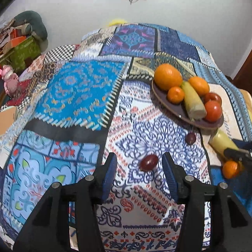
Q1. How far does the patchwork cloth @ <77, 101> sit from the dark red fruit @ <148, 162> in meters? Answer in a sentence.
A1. I get 0.170m.

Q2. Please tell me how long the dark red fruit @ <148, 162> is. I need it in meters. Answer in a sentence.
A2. I'd put the dark red fruit @ <148, 162> at 0.029m.

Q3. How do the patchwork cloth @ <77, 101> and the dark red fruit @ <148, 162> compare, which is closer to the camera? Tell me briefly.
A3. Should be the dark red fruit.

